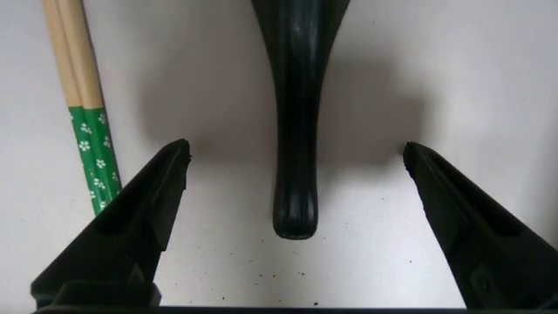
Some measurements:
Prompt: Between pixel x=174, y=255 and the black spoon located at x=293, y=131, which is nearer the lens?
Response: The black spoon located at x=293, y=131

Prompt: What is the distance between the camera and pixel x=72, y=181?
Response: 14.6 cm

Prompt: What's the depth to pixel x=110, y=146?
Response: 13.3 cm

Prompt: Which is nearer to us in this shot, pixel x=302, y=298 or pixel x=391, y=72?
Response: Pixel x=391, y=72

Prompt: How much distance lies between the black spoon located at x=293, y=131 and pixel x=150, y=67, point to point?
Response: 6.9 cm

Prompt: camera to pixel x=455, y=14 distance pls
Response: 11.6 cm

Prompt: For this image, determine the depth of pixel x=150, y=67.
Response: 12.5 cm

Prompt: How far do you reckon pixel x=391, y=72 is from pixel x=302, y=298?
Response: 13.3 cm

